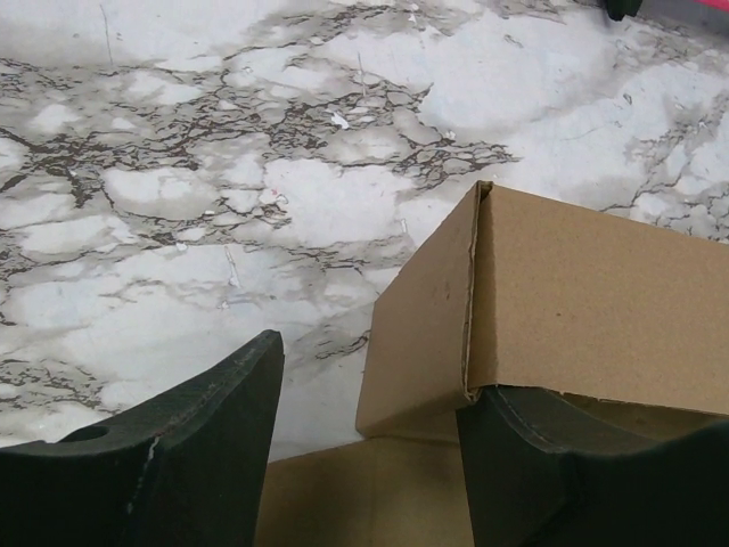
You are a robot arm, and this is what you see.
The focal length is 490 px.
proximity winner pixel column 332, row 402 vs pixel column 558, row 293 - Pixel column 558, row 293.
distance camera to pixel column 189, row 113 - 20.7 cm.
depth reading for pixel column 57, row 288 - 16.9 cm.
Euclidean distance pixel column 278, row 108 to pixel column 57, row 288 - 11.3 cm.
